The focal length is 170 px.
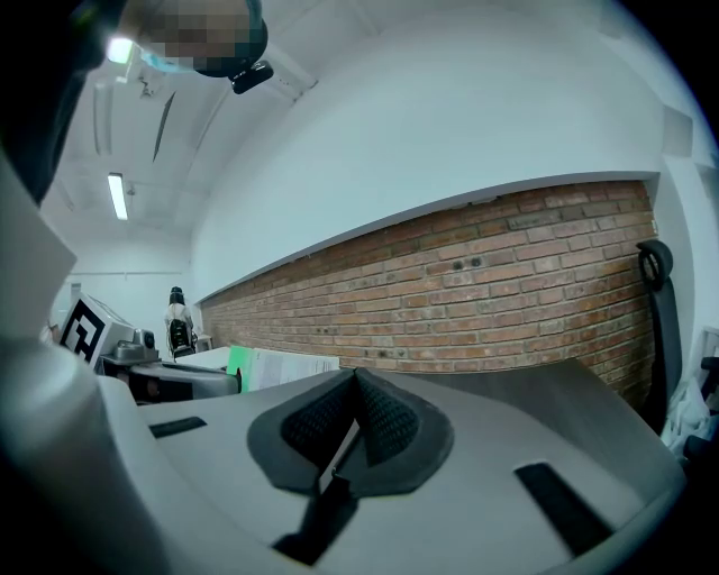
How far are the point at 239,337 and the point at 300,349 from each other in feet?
3.507

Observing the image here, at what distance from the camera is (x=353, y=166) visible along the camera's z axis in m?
0.678

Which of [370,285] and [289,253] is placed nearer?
[370,285]

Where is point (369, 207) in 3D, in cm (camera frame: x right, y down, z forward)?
(3.9, -30.8, 64.9)

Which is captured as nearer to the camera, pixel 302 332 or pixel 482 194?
pixel 482 194

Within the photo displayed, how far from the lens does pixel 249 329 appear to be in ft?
4.745

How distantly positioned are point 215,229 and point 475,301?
263.9 centimetres

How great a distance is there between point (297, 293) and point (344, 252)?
445mm

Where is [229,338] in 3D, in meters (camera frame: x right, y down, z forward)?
(-1.634, 0.695, 1.782)

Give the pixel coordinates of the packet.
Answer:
(275, 366)

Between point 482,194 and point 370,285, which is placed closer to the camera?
point 482,194

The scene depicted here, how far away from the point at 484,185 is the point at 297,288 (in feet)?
3.575

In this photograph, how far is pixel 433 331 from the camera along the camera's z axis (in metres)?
0.659

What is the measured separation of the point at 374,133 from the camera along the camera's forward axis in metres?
0.616

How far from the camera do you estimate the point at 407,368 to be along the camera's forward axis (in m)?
0.711

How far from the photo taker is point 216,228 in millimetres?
1676

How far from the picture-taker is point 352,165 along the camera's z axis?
0.681 metres

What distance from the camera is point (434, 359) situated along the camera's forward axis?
65.1cm
